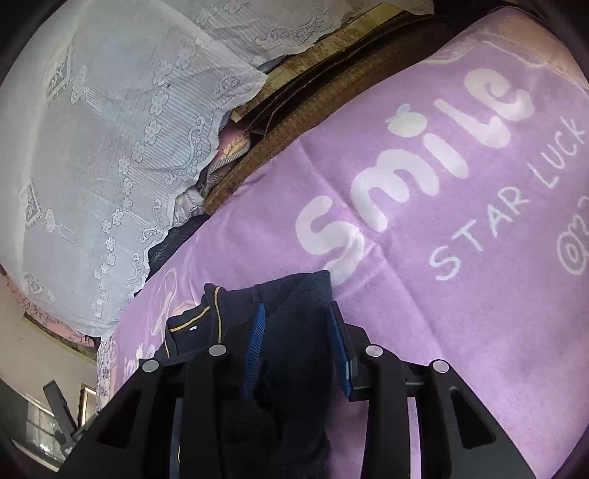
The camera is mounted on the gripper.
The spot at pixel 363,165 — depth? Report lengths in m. Roughly 0.157 m from the viewpoint.
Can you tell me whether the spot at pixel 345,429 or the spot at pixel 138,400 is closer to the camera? Closer: the spot at pixel 138,400
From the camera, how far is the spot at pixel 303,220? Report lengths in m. Estimated at 0.187 m.
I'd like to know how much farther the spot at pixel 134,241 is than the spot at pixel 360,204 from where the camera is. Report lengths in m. Looks like 0.378 m.
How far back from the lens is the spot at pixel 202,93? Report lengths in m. The depth is 0.303 m.
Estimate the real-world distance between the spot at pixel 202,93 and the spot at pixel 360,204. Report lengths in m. About 0.355 m.
